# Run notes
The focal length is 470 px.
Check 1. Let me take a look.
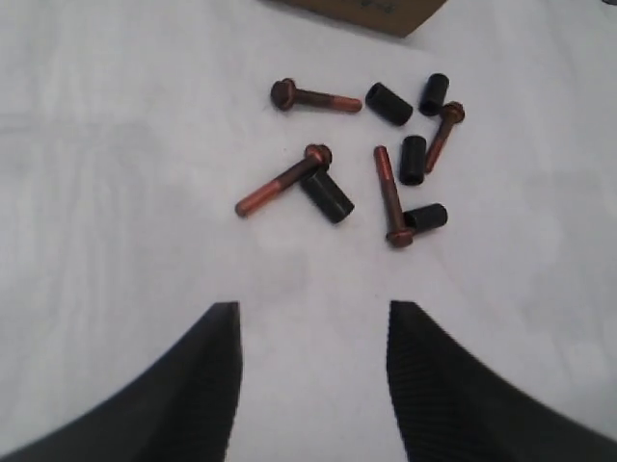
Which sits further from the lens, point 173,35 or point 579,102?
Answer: point 579,102
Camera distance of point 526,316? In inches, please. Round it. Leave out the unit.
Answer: 15
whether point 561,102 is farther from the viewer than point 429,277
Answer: yes
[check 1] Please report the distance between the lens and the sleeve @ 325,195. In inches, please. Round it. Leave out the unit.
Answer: 12
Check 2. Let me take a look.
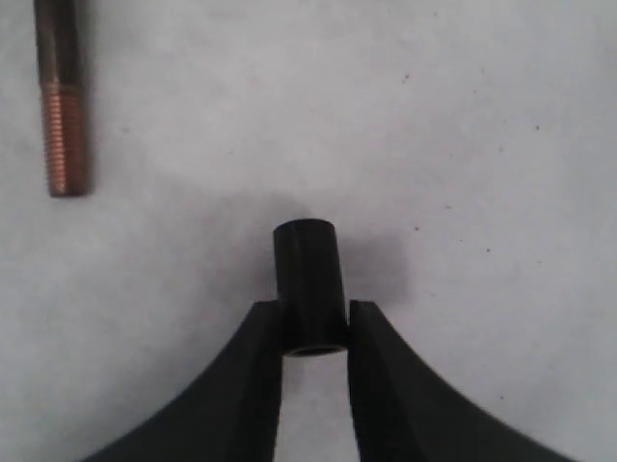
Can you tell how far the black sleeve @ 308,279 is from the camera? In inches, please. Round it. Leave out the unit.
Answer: 5
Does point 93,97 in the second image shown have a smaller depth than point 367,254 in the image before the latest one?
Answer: yes
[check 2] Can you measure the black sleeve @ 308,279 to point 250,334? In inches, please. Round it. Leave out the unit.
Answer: 1
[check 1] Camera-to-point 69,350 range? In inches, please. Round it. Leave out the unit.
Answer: 9
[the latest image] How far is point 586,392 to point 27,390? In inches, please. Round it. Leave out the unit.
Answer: 7
